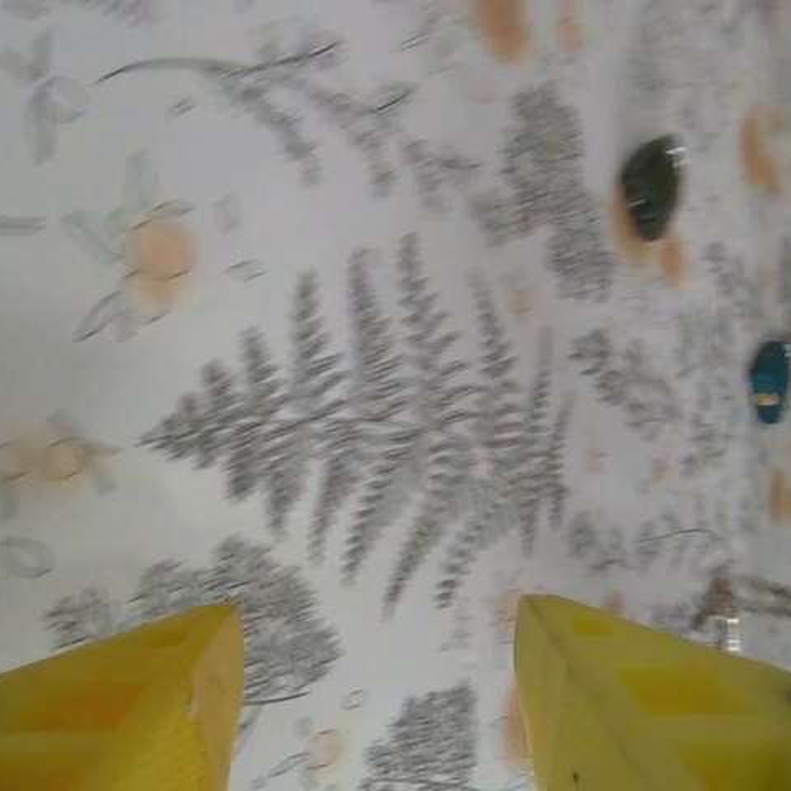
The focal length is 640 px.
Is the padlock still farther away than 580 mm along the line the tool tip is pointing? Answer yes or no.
no

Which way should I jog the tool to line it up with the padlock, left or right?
right

